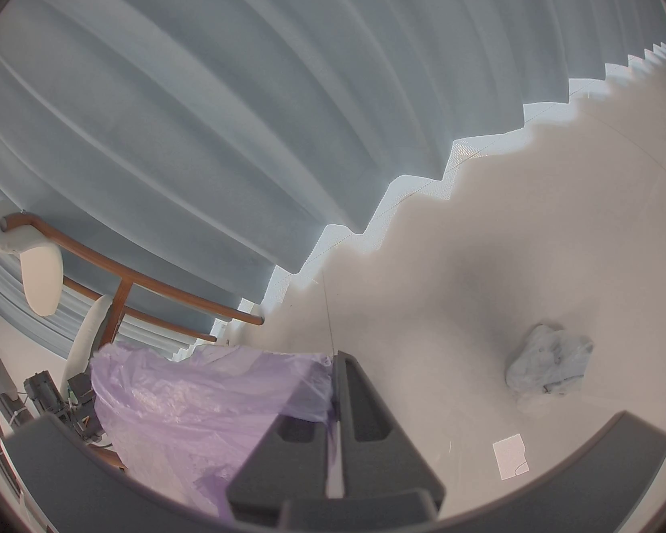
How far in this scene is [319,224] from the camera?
559 mm

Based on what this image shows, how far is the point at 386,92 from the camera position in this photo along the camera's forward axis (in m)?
0.269

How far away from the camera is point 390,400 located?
309mm

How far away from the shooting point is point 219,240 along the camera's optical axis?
0.525 metres

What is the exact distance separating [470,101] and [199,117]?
535mm

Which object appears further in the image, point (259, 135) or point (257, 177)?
point (257, 177)

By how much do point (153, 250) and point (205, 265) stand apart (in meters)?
0.138

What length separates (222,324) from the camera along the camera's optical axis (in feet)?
2.816

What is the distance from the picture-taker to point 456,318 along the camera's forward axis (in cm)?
30.0

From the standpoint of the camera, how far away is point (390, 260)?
0.437m

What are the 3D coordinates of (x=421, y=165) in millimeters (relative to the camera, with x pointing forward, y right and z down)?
(397, 189, -215)

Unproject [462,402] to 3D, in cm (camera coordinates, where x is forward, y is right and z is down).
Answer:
(23.9, 18.2, 19.6)

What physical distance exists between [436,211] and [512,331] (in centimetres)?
27.8

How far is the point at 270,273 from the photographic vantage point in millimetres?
651

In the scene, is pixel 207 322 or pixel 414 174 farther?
pixel 207 322

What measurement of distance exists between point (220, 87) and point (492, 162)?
0.528m

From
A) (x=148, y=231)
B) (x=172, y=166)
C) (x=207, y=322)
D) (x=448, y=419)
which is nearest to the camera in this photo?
(x=448, y=419)

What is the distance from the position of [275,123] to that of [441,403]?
1.609 ft

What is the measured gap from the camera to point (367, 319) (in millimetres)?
411

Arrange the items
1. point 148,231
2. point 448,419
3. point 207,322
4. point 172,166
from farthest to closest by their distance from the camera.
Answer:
point 207,322 > point 148,231 > point 172,166 > point 448,419

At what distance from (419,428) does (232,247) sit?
0.588 metres

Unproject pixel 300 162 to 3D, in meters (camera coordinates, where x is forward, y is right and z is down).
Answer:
(0.319, -0.055, -0.170)
